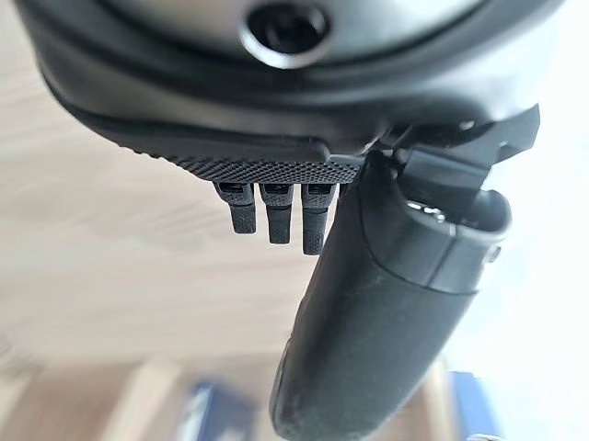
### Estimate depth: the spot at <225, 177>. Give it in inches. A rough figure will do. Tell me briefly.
The depth of the spot at <225, 177> is 4 inches.

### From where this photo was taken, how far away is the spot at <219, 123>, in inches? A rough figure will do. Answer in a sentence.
The distance from the camera to the spot at <219, 123> is 2 inches.

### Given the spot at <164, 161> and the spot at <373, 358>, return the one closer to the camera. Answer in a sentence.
Between the spot at <164, 161> and the spot at <373, 358>, the one closer to the camera is the spot at <373, 358>.

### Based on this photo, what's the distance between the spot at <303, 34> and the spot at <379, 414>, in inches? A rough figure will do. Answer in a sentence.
The 3D distance between the spot at <303, 34> and the spot at <379, 414> comes to 3 inches.

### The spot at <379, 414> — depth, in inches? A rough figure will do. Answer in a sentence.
The distance from the camera to the spot at <379, 414> is 3 inches.

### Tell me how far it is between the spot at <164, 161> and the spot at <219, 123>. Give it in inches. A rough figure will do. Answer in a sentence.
The straight-line distance between the spot at <164, 161> and the spot at <219, 123> is 8 inches.

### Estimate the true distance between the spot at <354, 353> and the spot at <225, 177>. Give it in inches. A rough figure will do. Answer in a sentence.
Measured point to point, the spot at <354, 353> and the spot at <225, 177> are 3 inches apart.

